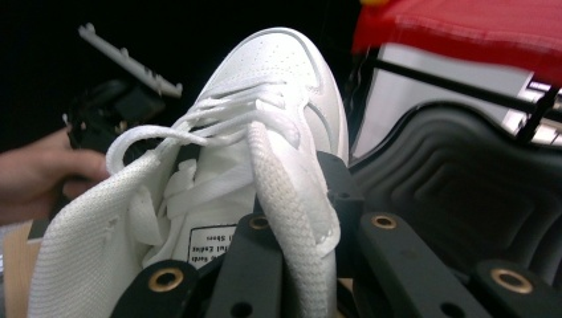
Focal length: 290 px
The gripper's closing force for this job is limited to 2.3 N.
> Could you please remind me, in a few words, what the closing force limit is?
It is 2.3 N.
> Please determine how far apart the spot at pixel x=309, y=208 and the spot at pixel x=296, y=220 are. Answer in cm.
0.7
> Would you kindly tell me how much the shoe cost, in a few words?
Sorry, the photo can't show that.
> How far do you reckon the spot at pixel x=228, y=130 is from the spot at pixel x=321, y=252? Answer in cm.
7.0
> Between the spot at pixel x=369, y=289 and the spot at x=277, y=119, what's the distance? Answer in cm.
5.9
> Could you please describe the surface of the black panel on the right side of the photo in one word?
Ridged
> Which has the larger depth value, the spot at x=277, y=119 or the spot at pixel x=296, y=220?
spot at x=277, y=119
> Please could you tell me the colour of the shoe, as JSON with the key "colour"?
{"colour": "white"}
